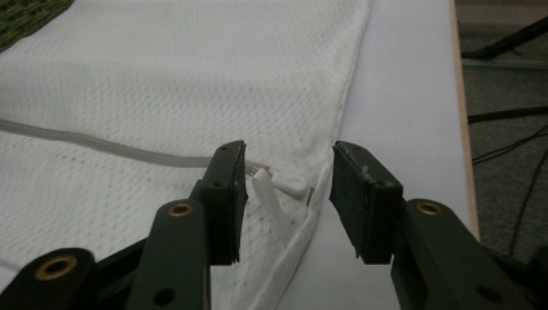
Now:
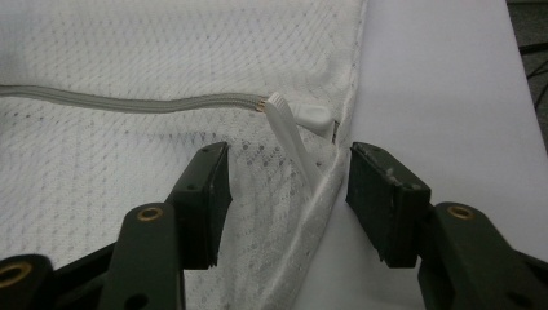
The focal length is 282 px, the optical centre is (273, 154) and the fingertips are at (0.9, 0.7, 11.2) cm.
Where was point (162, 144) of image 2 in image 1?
[175, 192]
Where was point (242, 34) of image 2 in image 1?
[248, 107]
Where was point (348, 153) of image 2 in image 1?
[319, 213]
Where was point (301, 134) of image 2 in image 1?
[280, 199]
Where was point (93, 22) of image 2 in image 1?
[133, 87]
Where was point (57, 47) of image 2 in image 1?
[102, 104]
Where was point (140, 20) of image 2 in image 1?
[169, 88]
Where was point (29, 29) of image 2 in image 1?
[83, 89]
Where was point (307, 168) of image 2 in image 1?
[282, 225]
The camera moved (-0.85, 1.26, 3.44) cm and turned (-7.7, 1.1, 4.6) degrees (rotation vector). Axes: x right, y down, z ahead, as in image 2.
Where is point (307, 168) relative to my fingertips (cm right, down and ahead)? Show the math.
In image 1: (282, 225)
Lens distortion: small
Corrected for the turn = (282, 225) rotated by (7.7, -1.1, -4.6) degrees = (280, 185)
Disparity in x = 280 - 307 = -27 px
Pixels from centre = 280 - 273 = 7 px
Depth = (focal length * move right - pixels from centre * move ahead) / disparity = (282 * (-0.85) - 7 * 3.44) / (-27) = (-239.7 - 24.08) / (-27) = -263.78 / (-27) = 9.8 cm
Right of the camera = (x - centre x) * depth / focal length = (307 - 273) * 9.8 / 282 = 1.2 cm
Down from the camera = (y - centre y) * depth / focal length = (168 - 154) * 9.8 / 282 = 0.5 cm
From the fingertips = (right, down, depth) - fingertips = (1.2, 0.5, 9.8) - (0.9, 0.7, 11.2) = (0.3, -0.2, -1.4) cm
Between the fingers? yes
